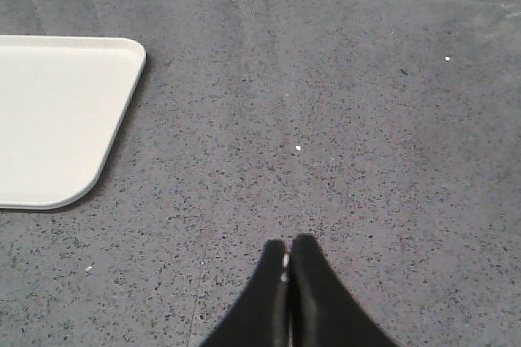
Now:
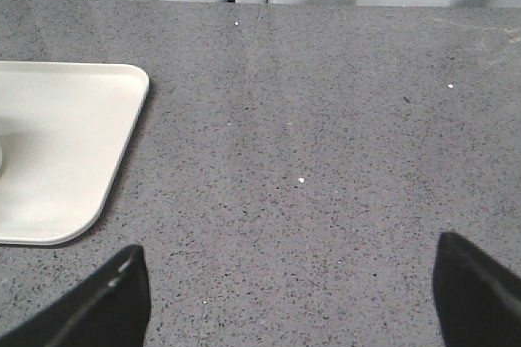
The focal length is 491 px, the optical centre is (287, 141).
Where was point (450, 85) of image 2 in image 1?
[447, 58]
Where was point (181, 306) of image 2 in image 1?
[179, 267]
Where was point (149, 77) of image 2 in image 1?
[146, 50]
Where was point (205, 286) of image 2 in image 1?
[203, 248]
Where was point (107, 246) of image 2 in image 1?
[105, 211]
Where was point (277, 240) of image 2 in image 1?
[274, 205]
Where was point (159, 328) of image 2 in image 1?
[157, 288]
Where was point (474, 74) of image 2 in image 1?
[470, 47]
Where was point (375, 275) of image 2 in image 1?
[371, 237]
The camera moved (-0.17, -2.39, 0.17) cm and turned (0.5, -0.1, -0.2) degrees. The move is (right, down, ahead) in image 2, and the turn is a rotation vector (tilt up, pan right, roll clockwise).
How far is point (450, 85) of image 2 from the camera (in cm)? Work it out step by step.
Same point in image 1: (447, 58)
Lens distortion: small
Corrected for the turn = (447, 58) rotated by (-0.5, 0.1, 0.2) degrees = (448, 63)
Disparity in y = 63 - 85 = -22 px
Pixels from centre = 63 - 141 = -78 px
Depth = (focal length * move down - pixels from centre * move ahead) / disparity = (491 * (-2.39) - (-78) * 0.17) / (-22) = (-1173.49 - (-13.26)) / (-22) = -1160.23 / (-22) = 52.7 cm
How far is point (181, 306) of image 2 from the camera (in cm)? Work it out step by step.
Same point in image 1: (179, 267)
Lens distortion: small
Corrected for the turn = (179, 267) rotated by (-0.5, 0.1, 0.2) degrees = (179, 271)
Disparity in y = 271 - 306 = -35 px
Pixels from centre = 271 - 141 = 130 px
Depth = (focal length * move down - pixels from centre * move ahead) / disparity = (491 * (-2.39) - 130 * 0.17) / (-35) = (-1173.49 - 22.1) / (-35) = -1195.59 / (-35) = 34.2 cm
